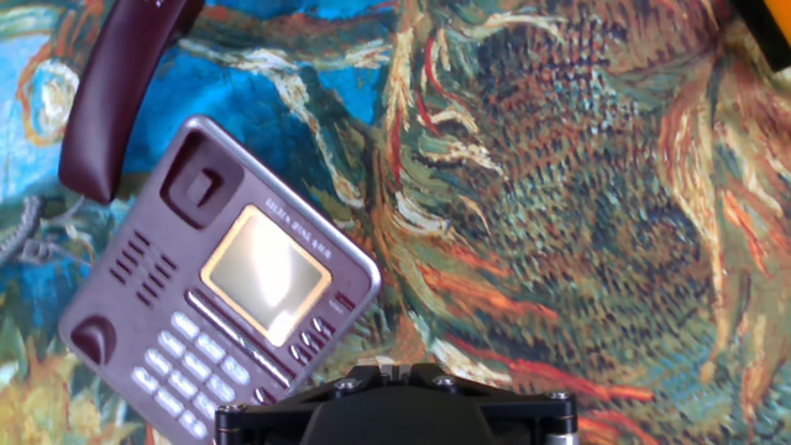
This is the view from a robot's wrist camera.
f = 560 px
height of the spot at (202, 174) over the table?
It's 6.1 cm up.
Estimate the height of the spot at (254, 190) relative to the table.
It's 6.6 cm up.
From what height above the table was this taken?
It's 41.6 cm up.
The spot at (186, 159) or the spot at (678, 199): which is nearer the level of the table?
It's the spot at (678, 199).
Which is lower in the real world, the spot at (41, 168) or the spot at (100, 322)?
The spot at (41, 168) is lower.
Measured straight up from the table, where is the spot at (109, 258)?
Its height is 4.2 cm.
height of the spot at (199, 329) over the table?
Its height is 4.6 cm.
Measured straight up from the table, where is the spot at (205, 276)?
Its height is 5.2 cm.
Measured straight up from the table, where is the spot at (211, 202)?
Its height is 5.9 cm.
